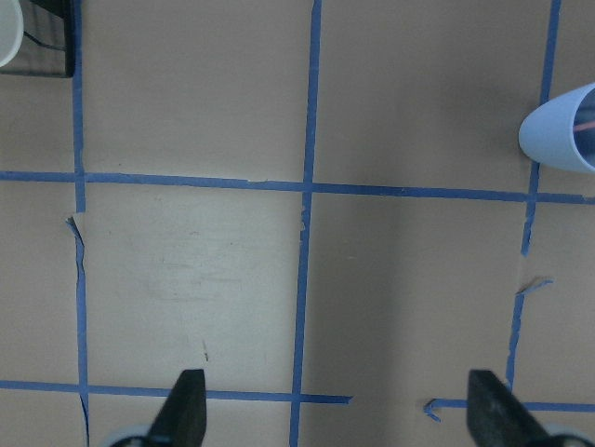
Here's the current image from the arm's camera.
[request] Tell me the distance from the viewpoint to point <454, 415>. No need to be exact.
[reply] 50 cm.
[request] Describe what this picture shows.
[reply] A pale grey-beige surface is marked with a blue grid, with a pale cup lying on its side, a dark object with a white rounded part in a corner, and dark gripper fingers at the edge.
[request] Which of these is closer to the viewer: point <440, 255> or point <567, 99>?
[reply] Point <567, 99>.
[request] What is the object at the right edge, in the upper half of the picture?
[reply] A pale blue cup
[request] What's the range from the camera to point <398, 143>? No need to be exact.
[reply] 45 cm.
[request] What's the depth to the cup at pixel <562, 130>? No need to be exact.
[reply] 36 cm.
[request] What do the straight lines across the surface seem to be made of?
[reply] They seem to be made of strips of adhesive tape.
